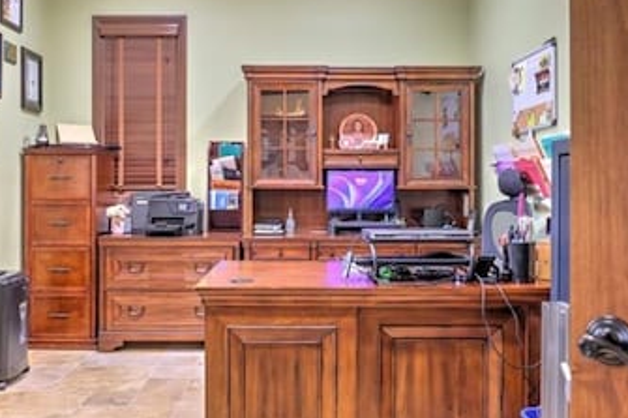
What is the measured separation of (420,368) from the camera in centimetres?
238

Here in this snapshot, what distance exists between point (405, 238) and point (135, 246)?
98.2 inches

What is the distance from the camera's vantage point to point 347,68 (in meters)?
4.96

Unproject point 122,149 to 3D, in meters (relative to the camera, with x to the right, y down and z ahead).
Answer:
(-1.63, -0.51, 5.13)

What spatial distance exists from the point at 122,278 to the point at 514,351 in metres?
3.18

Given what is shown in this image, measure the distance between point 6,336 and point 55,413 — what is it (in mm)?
707

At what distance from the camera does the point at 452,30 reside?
5263 mm

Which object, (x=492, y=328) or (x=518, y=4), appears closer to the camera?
(x=492, y=328)

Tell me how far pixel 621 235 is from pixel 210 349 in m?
1.72

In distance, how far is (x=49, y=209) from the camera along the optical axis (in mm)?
4525

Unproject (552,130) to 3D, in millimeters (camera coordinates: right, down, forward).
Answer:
(1408, -470, 3694)

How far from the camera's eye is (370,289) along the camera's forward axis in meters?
2.33

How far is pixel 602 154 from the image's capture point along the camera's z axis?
0.94 metres

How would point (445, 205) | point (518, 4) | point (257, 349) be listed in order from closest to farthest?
point (257, 349) → point (518, 4) → point (445, 205)

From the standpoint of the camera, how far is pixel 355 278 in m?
2.55

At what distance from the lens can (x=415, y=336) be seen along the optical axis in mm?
2374

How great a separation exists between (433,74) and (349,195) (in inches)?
45.6

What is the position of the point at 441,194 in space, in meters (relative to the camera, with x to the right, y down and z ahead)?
(1.06, -0.13, 5.18)

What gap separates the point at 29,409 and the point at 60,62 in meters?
2.95

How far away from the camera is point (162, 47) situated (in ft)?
16.8

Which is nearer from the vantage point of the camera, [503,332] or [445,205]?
[503,332]

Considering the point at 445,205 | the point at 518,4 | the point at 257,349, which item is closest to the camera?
the point at 257,349

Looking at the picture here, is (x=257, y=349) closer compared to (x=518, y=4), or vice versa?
(x=257, y=349)
